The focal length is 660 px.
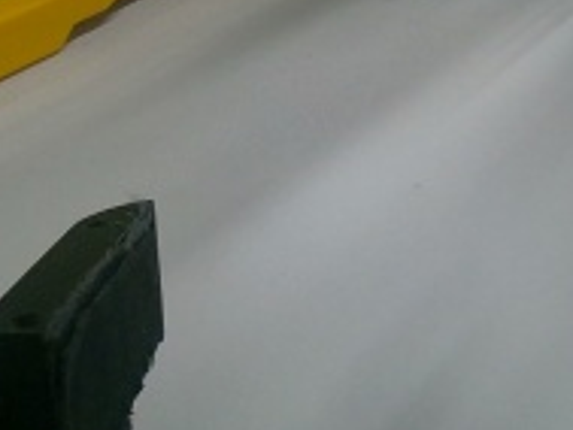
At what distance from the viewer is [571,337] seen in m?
0.19

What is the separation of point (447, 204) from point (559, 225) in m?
0.04

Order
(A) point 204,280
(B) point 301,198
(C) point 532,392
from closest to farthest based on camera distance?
(C) point 532,392 → (A) point 204,280 → (B) point 301,198

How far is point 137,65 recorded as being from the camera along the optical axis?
0.885ft

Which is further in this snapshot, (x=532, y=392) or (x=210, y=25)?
(x=210, y=25)

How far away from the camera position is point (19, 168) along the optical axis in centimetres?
23.4

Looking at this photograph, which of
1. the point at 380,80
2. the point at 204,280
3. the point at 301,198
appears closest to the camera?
the point at 204,280

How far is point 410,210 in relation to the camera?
22.4 cm

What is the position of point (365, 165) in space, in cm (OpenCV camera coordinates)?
(2.9, -1.8, 23.7)

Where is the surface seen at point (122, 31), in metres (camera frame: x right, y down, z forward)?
(-0.069, -0.078, 0.283)

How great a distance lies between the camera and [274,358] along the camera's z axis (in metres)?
0.19

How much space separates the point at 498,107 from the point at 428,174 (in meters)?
0.05

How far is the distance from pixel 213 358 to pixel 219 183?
66 millimetres

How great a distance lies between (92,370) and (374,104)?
200 millimetres

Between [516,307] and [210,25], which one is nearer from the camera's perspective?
[516,307]

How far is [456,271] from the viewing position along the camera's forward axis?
0.21 m

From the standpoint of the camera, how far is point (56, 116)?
0.25 m

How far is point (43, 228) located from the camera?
218 mm

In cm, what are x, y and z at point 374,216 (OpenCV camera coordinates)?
(3.0, 0.0, 22.3)

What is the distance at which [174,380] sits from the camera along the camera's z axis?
0.19 meters

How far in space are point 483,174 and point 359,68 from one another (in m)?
0.07

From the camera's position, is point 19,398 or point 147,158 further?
point 147,158

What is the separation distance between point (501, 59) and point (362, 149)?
0.09 metres
